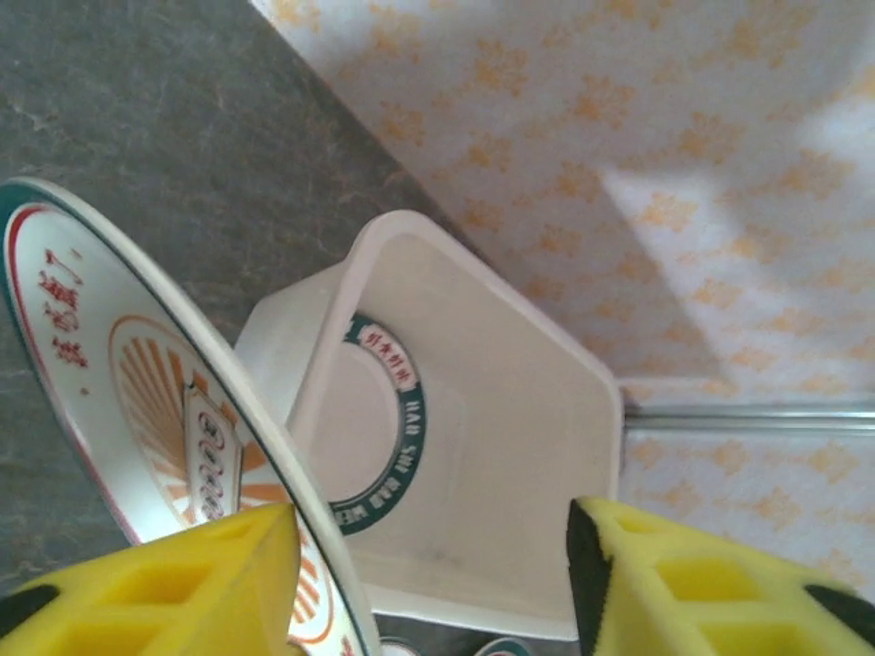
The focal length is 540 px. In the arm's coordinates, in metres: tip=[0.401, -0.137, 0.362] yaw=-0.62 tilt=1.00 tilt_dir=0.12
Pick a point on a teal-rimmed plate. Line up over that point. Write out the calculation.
Teal-rimmed plate: at (358, 424)
Going straight down, the gripper lands at: (19, 450)
Gap right in the picture ≈ 0.238 m
Gap up in the picture ≈ 0.011 m
Picture right, in the arm's axes = (cos(yaw), sin(yaw)) = (cos(-0.62), sin(-0.62)) = (0.814, -0.581)
Picture up, in the arm's axes = (-sin(yaw), cos(yaw)) = (0.581, 0.814)
Move = gap right * picture right + gap up * picture up = 0.238 * (0.814, -0.581) + 0.011 * (0.581, 0.814) = (0.200, -0.129) m
New position = tip + move = (0.401, -0.137) + (0.200, -0.129) = (0.601, -0.266) m
Length of the move = sqrt(0.200^2 + (-0.129)^2) = 0.238 m
Lined up to begin with (within 0.02 m)? 0.238 >= 0.02, so no
